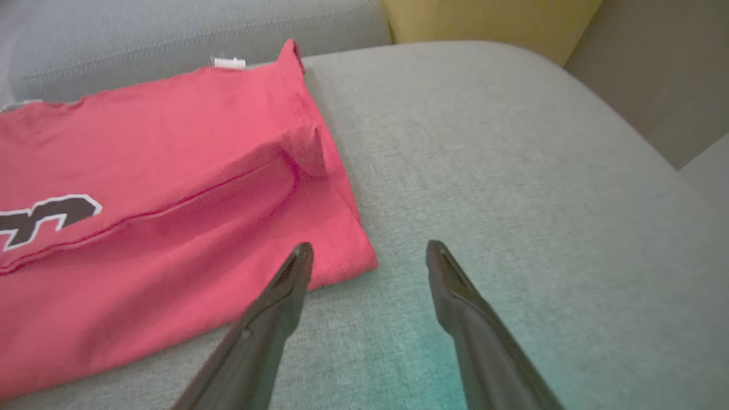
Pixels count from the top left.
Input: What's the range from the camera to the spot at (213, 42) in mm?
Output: Around 368 mm.
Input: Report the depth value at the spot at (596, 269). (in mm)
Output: 153 mm or so.
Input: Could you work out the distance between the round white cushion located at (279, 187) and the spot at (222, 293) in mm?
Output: I can't see the round white cushion here.
